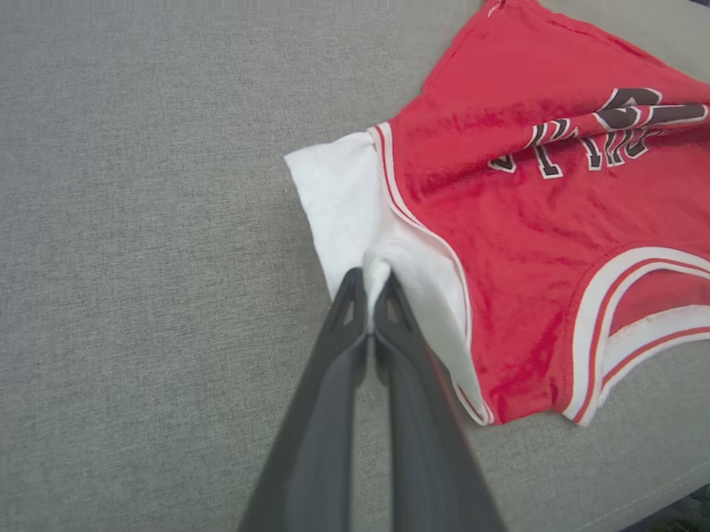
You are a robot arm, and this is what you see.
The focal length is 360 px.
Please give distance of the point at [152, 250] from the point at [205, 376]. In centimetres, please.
approx 6.6 cm
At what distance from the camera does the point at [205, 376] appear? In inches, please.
It's roughly 6.2 in from the lens.
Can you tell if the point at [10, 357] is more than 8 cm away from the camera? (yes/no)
Yes.
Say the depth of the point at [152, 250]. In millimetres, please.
172 mm.
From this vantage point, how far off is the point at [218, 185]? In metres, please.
I'd say 0.192 m.
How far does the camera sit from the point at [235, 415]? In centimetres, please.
15.4 cm, roughly.
